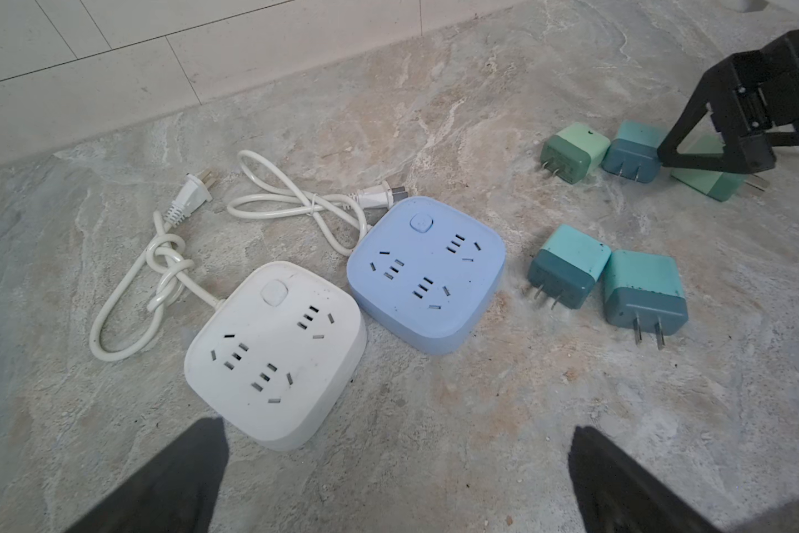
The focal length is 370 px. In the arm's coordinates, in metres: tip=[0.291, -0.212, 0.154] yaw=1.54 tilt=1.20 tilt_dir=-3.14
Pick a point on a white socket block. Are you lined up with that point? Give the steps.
White socket block: at (274, 355)
Spot straight below the gripper: (418, 516)
Gap right in the image ≈ -0.086 m
Gap up in the image ≈ 0.075 m
Image right, in the arm's axes = (cos(yaw), sin(yaw)) = (cos(1.54), sin(1.54)) = (0.031, 1.000)
Image up, in the arm's axes = (-sin(yaw), cos(yaw)) = (-1.000, 0.031)
Move = gap right * image right + gap up * image up = -0.086 * (0.031, 1.000) + 0.075 * (-1.000, 0.031) = (-0.078, -0.084) m
Goal = tip + move = (0.291, -0.212) + (-0.078, -0.084) = (0.213, -0.296) m
Distance to move = sqrt((-0.078)^2 + (-0.084)^2) = 0.115 m
Lined up (within 0.02 m)? 0.115 >= 0.02, so no
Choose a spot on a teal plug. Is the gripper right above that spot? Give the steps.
Teal plug: at (567, 267)
Spot straight below the gripper: (418, 516)
Gap right in the image ≈ 0.110 m
Gap up in the image ≈ 0.124 m
Image right, in the arm's axes = (cos(yaw), sin(yaw)) = (cos(1.54), sin(1.54)) = (0.031, 1.000)
Image up, in the arm's axes = (-sin(yaw), cos(yaw)) = (-1.000, 0.031)
Move = gap right * image right + gap up * image up = 0.110 * (0.031, 1.000) + 0.124 * (-1.000, 0.031) = (-0.121, 0.114) m
Goal = tip + move = (0.291, -0.212) + (-0.121, 0.114) = (0.170, -0.098) m
Distance to move = sqrt((-0.121)^2 + 0.114^2) = 0.166 m
Lined up (within 0.02 m)? 0.166 >= 0.02, so no
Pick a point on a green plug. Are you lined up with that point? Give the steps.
Green plug: at (574, 152)
Spot straight below the gripper: (418, 516)
Gap right in the image ≈ 0.149 m
Gap up in the image ≈ 0.234 m
Image right, in the arm's axes = (cos(yaw), sin(yaw)) = (cos(1.54), sin(1.54)) = (0.031, 1.000)
Image up, in the arm's axes = (-sin(yaw), cos(yaw)) = (-1.000, 0.031)
Move = gap right * image right + gap up * image up = 0.149 * (0.031, 1.000) + 0.234 * (-1.000, 0.031) = (-0.229, 0.156) m
Goal = tip + move = (0.291, -0.212) + (-0.229, 0.156) = (0.062, -0.056) m
Distance to move = sqrt((-0.229)^2 + 0.156^2) = 0.277 m
Lined up (within 0.02 m)? 0.277 >= 0.02, so no
